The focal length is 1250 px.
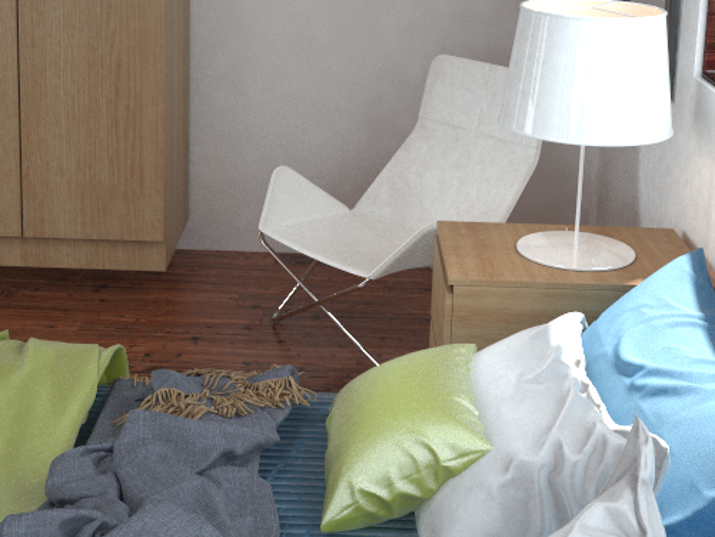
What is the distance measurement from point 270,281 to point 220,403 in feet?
5.73

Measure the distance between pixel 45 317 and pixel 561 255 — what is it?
1716 mm

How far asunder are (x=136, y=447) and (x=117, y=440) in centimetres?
7

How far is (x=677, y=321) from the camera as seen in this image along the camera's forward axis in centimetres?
246

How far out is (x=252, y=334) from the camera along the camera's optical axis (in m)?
3.81

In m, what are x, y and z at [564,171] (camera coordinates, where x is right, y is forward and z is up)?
(0.73, 4.41, 0.35)

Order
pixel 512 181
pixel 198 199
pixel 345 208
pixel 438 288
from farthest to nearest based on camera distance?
pixel 198 199 → pixel 345 208 → pixel 512 181 → pixel 438 288

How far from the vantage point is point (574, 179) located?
443 centimetres

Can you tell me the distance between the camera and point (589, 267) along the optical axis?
289cm

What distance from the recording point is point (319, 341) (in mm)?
3773

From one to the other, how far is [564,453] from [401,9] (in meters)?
2.49

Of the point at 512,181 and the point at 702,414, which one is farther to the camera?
the point at 512,181

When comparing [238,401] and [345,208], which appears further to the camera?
[345,208]

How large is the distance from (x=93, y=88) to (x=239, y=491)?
1873mm

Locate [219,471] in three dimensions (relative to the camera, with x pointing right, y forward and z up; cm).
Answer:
(-24, 222, -35)

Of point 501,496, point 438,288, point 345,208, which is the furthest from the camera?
point 345,208

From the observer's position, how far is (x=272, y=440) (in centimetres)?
236

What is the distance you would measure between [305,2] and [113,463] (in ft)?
7.90

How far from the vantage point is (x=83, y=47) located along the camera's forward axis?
3.67m

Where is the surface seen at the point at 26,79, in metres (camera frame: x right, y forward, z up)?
(-1.00, 3.71, 0.57)

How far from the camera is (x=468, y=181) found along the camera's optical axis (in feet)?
12.5

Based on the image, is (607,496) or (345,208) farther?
(345,208)

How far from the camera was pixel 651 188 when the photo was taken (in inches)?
140
